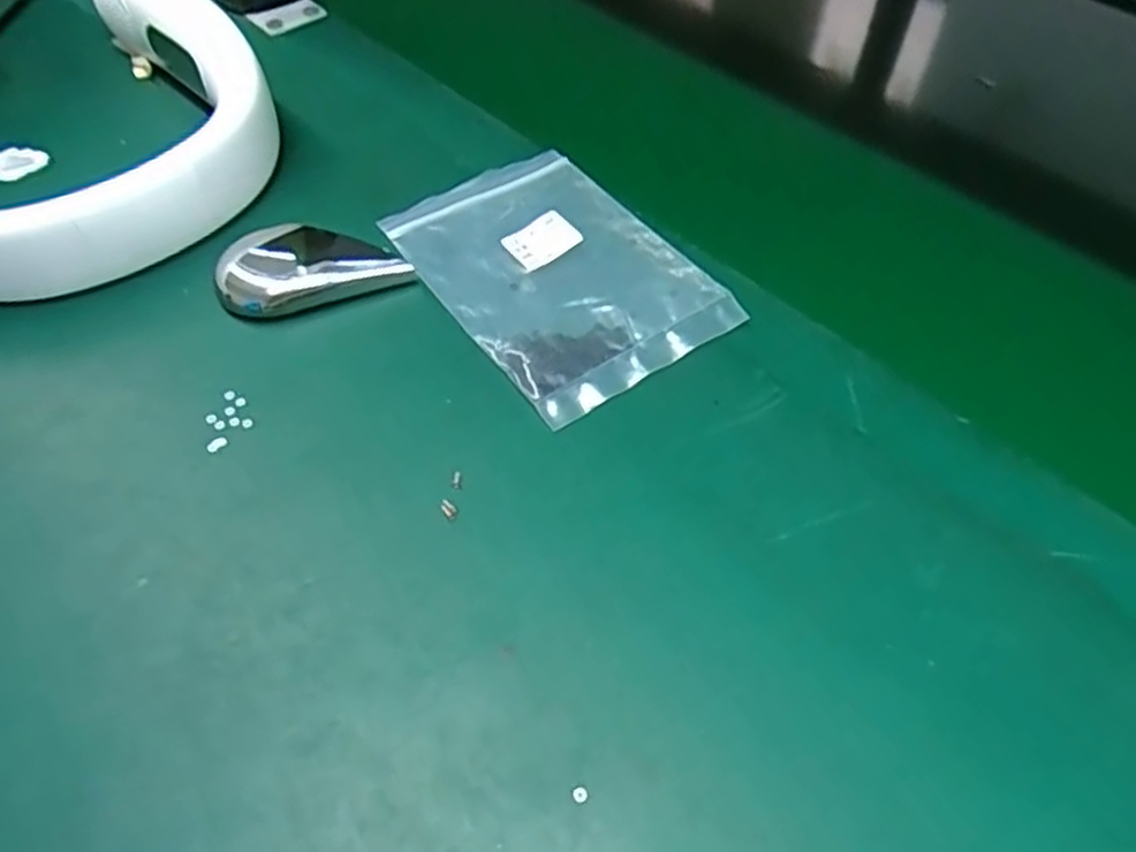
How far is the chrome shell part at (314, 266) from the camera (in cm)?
37.0
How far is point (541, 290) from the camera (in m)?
0.367
